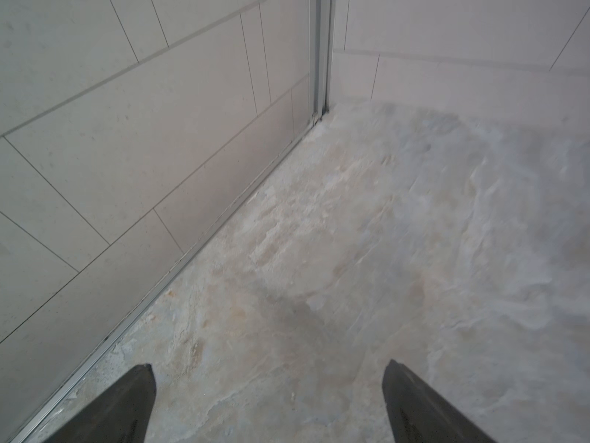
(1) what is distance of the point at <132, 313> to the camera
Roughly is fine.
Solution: 0.24 m.
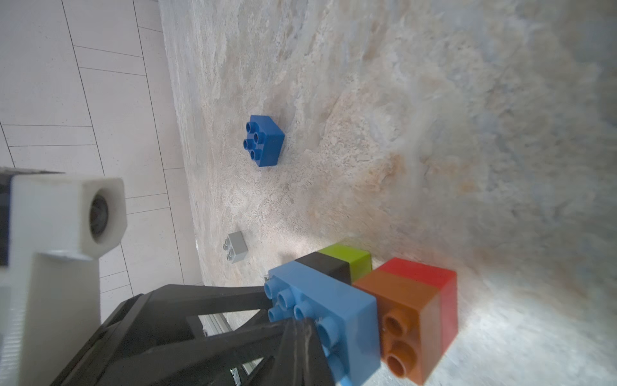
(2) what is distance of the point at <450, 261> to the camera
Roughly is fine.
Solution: 0.11 m.
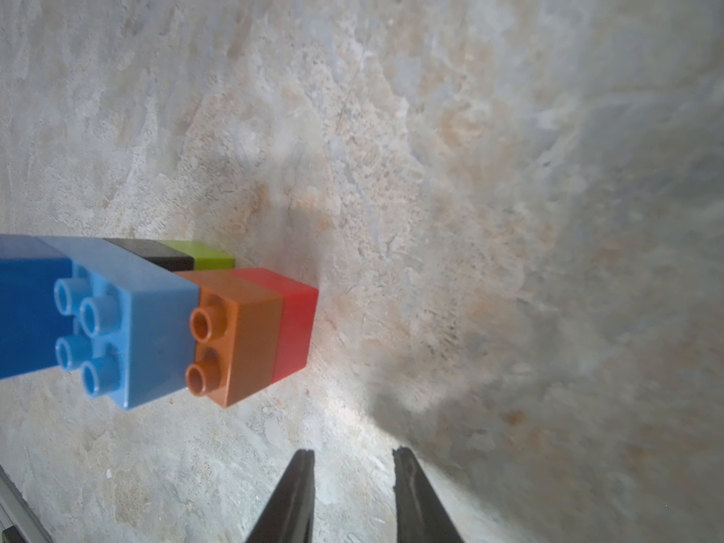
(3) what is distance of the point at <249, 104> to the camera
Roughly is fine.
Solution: 0.13 m.
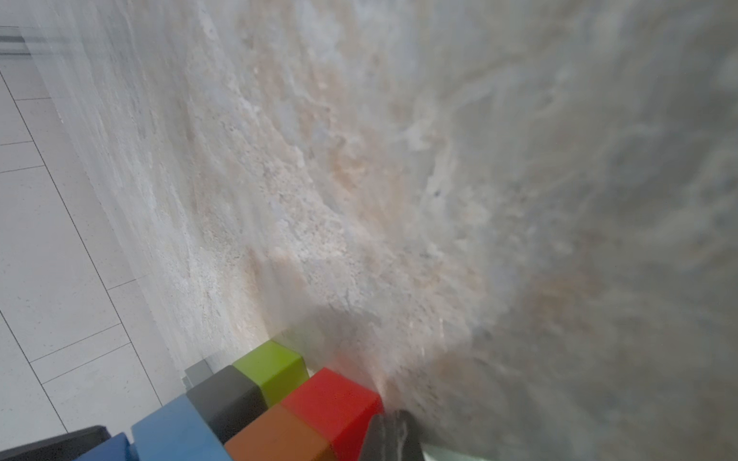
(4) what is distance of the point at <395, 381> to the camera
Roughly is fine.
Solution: 0.09 m.
